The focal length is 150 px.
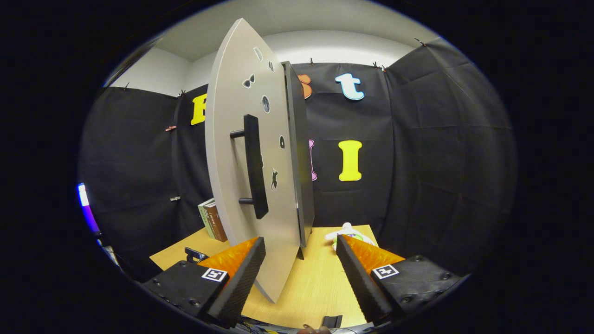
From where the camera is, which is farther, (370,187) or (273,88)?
(370,187)

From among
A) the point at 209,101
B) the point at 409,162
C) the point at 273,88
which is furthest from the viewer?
the point at 409,162

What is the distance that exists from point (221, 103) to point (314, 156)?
0.789 meters

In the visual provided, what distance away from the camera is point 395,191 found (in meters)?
0.830

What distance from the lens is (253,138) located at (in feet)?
0.546

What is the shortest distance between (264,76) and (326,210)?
3.062 feet

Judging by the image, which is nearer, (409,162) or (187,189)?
(409,162)

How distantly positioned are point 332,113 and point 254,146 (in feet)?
2.668

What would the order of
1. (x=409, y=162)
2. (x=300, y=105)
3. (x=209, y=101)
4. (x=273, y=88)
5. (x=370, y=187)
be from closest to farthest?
(x=209, y=101) < (x=273, y=88) < (x=300, y=105) < (x=409, y=162) < (x=370, y=187)

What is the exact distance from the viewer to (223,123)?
149 millimetres

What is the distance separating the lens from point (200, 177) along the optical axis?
3.218 feet

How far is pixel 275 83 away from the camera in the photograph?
33.8 centimetres

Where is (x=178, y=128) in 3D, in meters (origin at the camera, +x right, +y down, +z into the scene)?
(-1.049, -0.419, 0.944)

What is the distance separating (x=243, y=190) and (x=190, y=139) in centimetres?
114.6

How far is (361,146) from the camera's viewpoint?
86.3cm

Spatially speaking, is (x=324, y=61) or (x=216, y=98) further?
(x=324, y=61)

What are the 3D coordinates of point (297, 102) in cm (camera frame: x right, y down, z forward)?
(-0.1, -28.4, 50.0)

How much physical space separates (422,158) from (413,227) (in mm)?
470

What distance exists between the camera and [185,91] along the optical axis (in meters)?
0.952

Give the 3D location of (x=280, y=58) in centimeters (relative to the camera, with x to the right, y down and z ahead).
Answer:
(-13.5, -99.8, 85.4)

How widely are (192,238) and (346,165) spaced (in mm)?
1143

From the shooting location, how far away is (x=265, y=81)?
26.6cm

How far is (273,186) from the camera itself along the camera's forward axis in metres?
0.294
